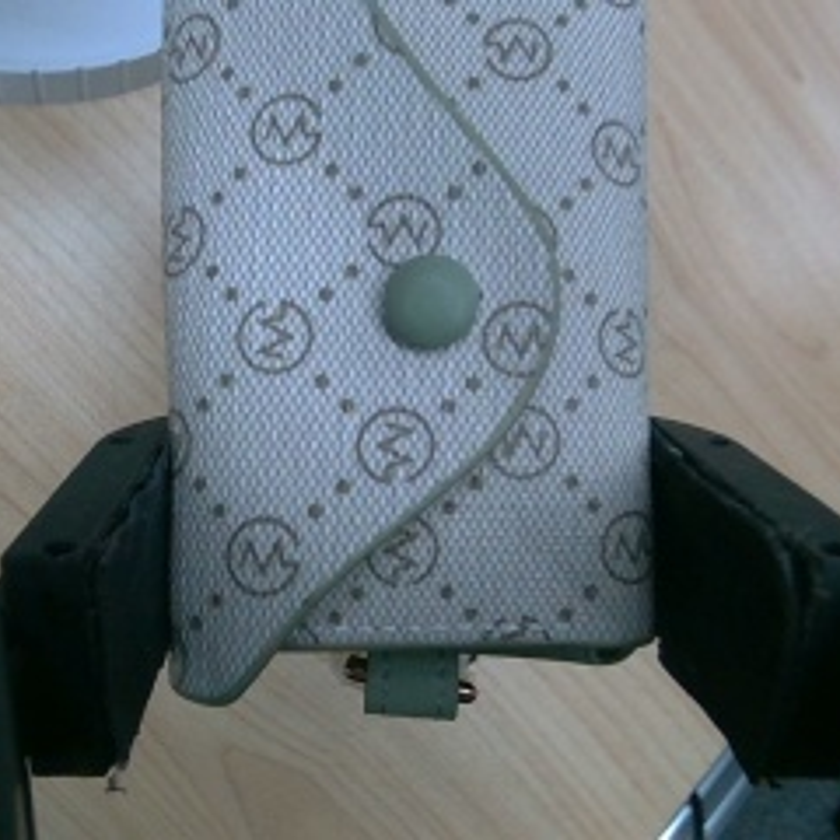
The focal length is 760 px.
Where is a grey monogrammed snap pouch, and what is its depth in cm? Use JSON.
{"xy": [400, 330], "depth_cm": 8.2}
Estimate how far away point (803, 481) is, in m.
0.248
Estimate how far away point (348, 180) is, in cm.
8.3
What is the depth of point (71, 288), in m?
0.188
